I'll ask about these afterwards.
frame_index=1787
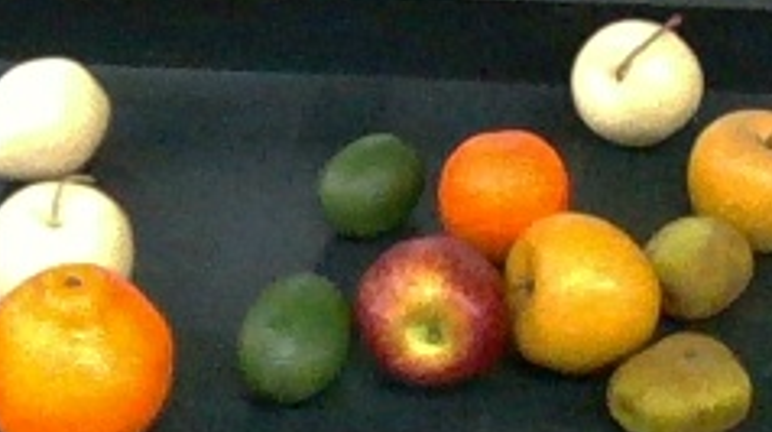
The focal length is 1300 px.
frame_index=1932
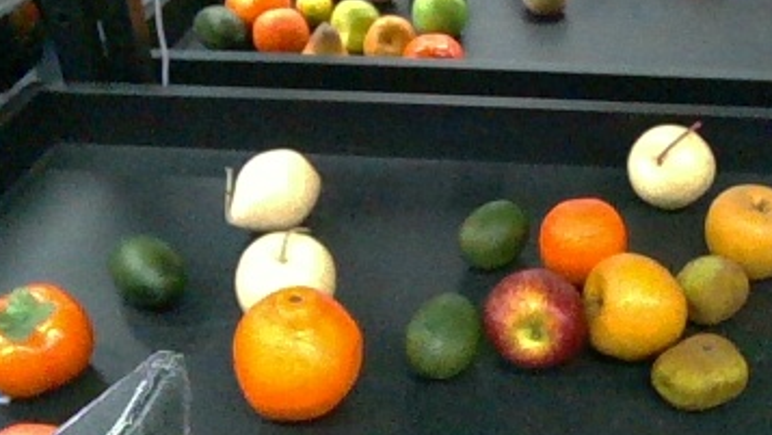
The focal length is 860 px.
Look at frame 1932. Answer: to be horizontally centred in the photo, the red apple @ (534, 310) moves left.
